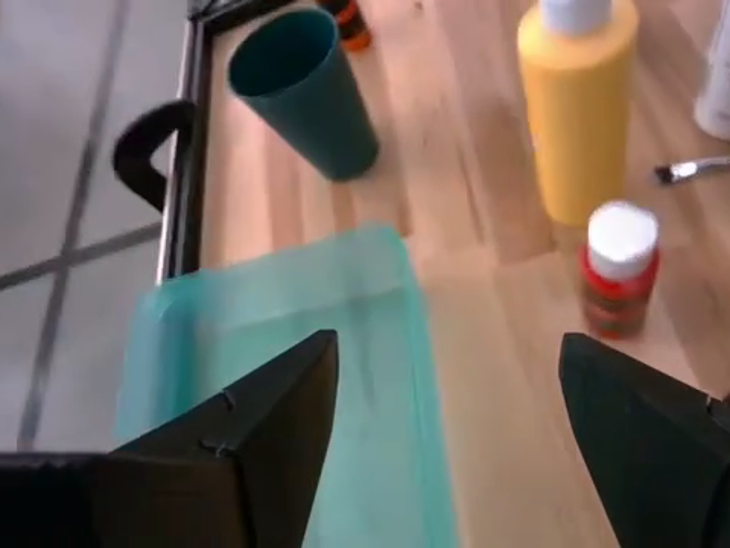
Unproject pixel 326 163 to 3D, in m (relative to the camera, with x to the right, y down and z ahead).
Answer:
(-0.028, -0.083, 0.376)

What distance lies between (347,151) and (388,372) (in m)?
0.165

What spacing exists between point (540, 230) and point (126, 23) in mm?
2929

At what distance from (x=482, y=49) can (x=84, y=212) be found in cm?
200.6

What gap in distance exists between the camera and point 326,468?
30.3 centimetres

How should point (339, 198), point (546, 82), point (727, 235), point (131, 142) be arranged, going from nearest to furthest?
point (546, 82), point (727, 235), point (339, 198), point (131, 142)

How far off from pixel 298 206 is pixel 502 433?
0.783 feet

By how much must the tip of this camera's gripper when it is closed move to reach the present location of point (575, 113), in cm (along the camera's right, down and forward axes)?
(7.6, -9.3, 10.8)

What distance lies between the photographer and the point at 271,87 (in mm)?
367

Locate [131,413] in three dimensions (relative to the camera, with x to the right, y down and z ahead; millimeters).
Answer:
(-138, 83, 304)

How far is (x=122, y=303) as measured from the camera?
66.95 inches

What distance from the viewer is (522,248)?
1.031ft

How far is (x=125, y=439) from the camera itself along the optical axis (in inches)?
11.62

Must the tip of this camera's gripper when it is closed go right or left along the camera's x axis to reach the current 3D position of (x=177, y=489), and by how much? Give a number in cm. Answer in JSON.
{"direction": "left", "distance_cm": 3.8}

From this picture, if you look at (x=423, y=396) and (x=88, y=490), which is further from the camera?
(x=423, y=396)

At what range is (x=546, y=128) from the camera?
235 millimetres

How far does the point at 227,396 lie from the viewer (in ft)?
0.249

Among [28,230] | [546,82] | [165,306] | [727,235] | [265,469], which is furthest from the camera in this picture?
[28,230]

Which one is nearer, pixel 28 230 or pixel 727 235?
pixel 727 235

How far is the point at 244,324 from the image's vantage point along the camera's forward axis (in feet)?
1.216

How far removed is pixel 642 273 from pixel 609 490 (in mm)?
147

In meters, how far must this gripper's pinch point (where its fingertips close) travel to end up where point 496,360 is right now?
0.194

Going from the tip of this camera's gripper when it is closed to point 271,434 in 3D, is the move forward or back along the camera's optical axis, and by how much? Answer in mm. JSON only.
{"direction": "back", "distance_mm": 39}

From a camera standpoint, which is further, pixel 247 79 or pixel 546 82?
pixel 247 79

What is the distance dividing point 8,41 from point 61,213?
1.715 m

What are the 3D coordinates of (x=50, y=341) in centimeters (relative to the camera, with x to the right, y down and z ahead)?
(-106.0, 23.0, 175.7)

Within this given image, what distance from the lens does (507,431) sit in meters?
0.270
